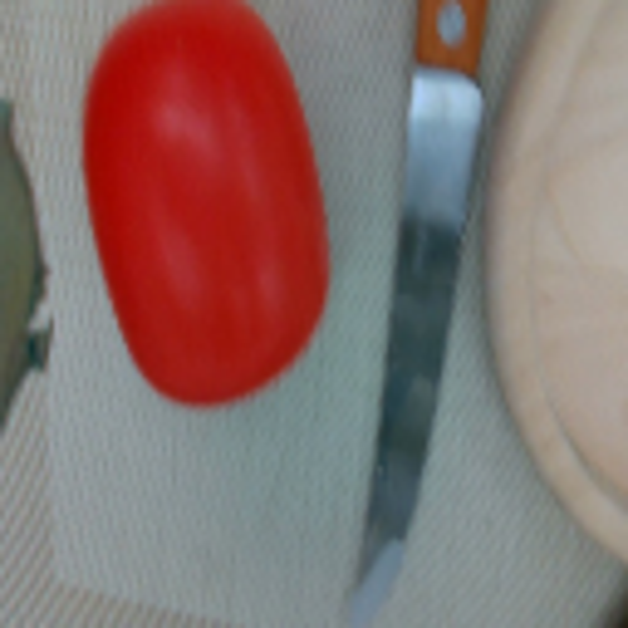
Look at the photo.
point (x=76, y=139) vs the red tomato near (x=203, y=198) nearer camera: red tomato near (x=203, y=198)
